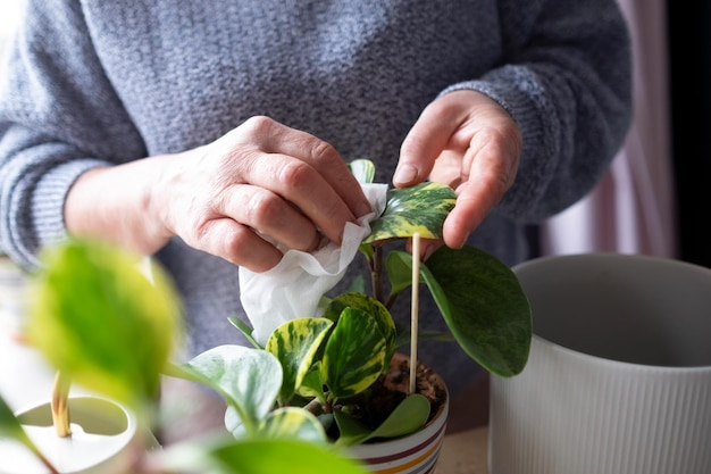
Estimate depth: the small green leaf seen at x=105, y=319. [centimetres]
42.9 cm.

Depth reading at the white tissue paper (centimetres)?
65.4 cm.

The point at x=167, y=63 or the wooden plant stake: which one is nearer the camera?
The wooden plant stake.

